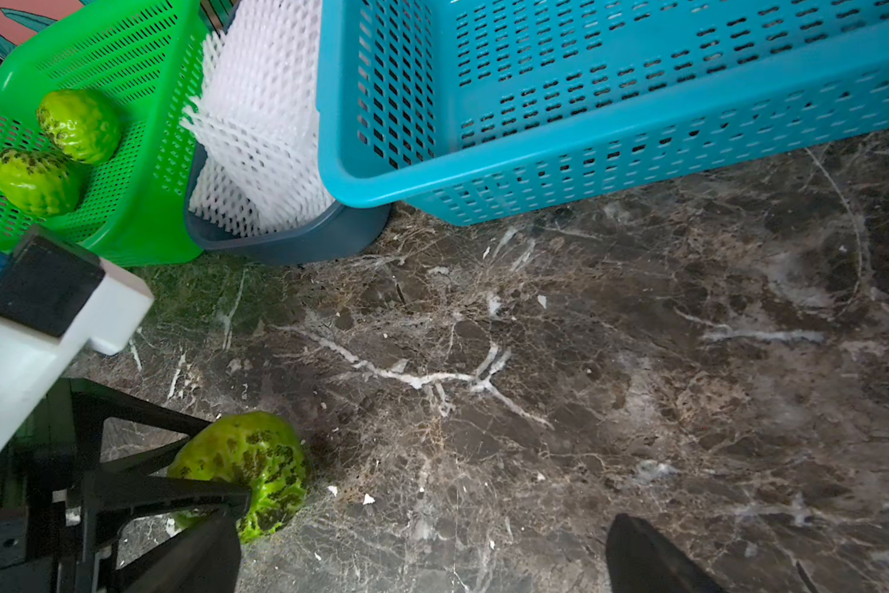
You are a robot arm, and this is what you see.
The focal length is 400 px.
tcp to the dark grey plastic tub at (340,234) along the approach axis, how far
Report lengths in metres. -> About 0.207 m along the axis.
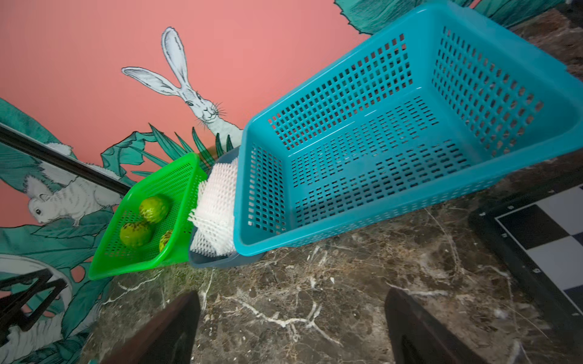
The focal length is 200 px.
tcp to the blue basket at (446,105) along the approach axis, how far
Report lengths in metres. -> About 0.265 m along the axis.
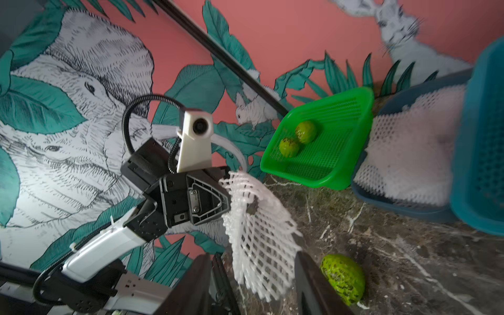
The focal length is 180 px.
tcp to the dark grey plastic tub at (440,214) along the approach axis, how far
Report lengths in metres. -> About 0.129 m along the axis.
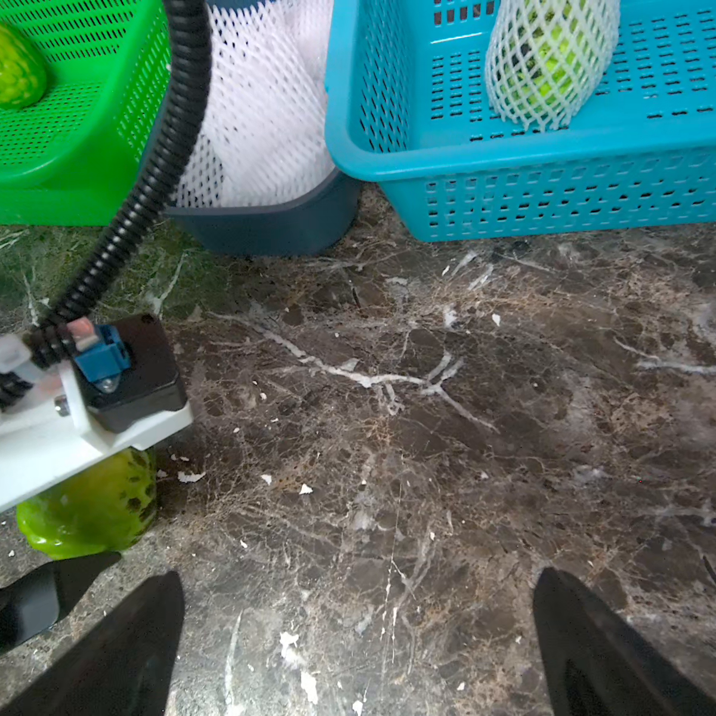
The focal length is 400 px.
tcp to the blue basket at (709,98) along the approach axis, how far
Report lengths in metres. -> About 0.273 m along the axis.
